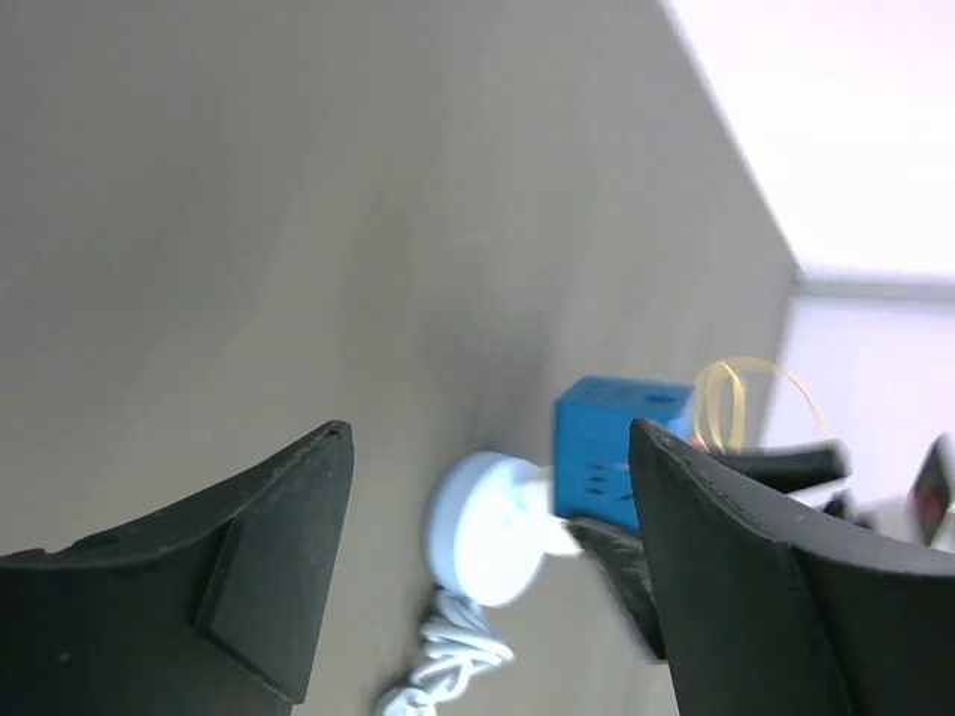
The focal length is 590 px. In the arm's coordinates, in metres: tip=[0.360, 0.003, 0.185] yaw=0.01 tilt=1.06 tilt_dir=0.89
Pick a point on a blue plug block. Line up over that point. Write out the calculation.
Blue plug block: pixel (594, 413)
Spot straight below the gripper: (207, 369)
Error right in the image ≈ 0.118 m
Error up in the image ≈ -0.021 m
Image right, in the arm's axes = (cos(yaw), sin(yaw)) = (cos(0.01), sin(0.01)) = (1.000, 0.010)
Image up, in the arm's axes = (-sin(yaw), cos(yaw)) = (-0.010, 1.000)
Move = error right · image right + error up · image up = 0.118 · (1.000, 0.010) + (-0.021) · (-0.010, 1.000) = (0.118, -0.020) m
Goal = tip + move = (0.360, 0.003) + (0.118, -0.020) = (0.478, -0.017) m
Distance to move = √(0.118² + (-0.020)²) = 0.120 m
Lined up to begin with (within 0.02 m)? 0.120 ≥ 0.02, so no
